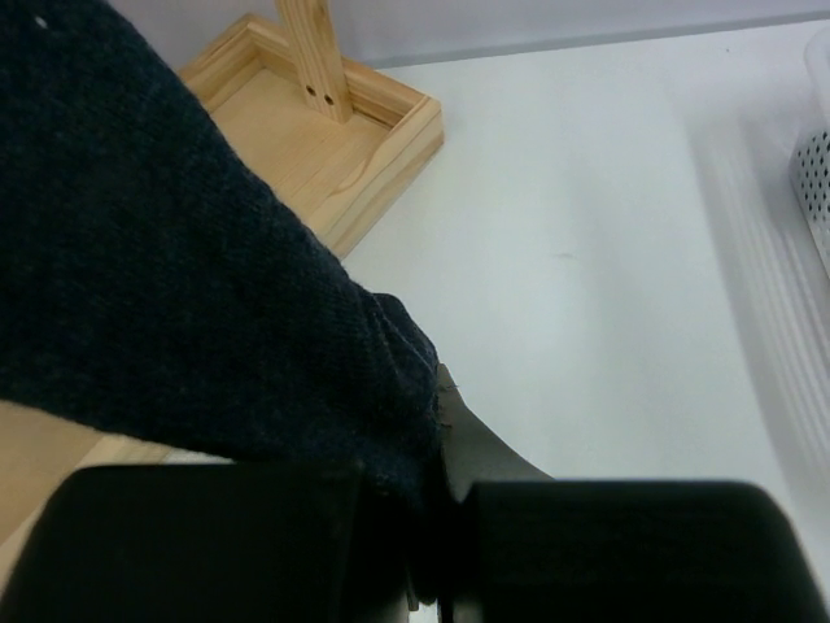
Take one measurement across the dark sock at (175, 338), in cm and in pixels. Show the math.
True size ≈ 3.8 cm
Opposite edges: (87, 425), (298, 219)
Apparent size = √((298 − 87)² + (425 − 219)²) = 295 px
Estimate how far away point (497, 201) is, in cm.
43.7
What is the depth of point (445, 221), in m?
0.432
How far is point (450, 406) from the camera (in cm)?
11.1
